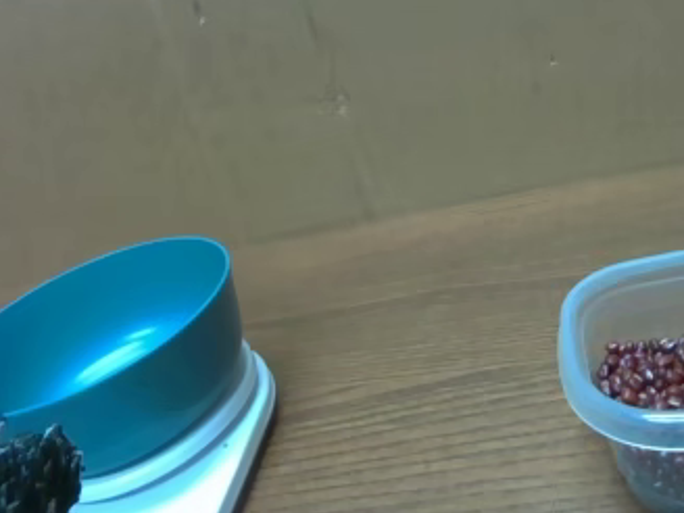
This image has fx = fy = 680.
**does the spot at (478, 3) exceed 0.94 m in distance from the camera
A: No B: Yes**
A

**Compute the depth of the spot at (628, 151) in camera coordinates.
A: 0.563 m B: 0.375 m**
A

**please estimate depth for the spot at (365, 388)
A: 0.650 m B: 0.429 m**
B

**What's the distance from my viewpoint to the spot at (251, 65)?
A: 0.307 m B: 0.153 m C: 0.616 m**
C

